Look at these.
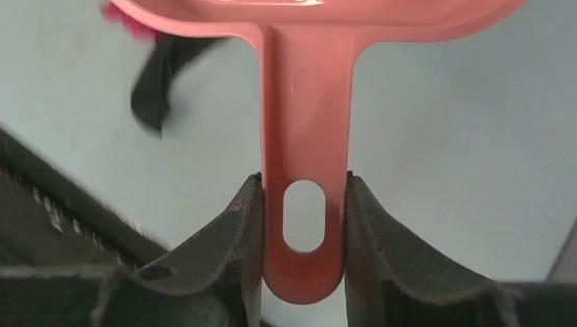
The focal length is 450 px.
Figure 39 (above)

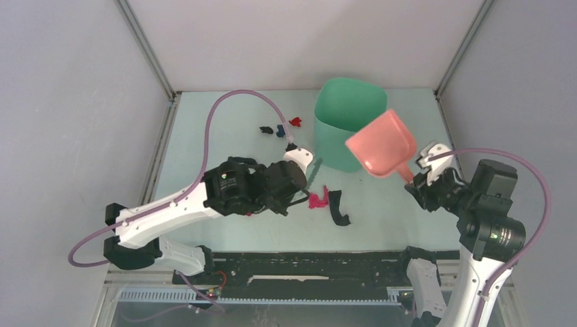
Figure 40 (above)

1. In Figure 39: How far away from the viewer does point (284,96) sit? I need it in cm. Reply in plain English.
12.5 centimeters.
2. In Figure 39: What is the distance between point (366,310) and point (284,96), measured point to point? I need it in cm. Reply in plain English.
approx 6.3 centimeters
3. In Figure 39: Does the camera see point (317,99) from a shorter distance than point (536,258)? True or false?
True.
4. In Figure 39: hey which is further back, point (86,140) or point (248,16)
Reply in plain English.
My answer is point (86,140).
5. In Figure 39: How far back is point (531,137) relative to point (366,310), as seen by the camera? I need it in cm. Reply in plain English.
Around 41.8 centimeters deeper.
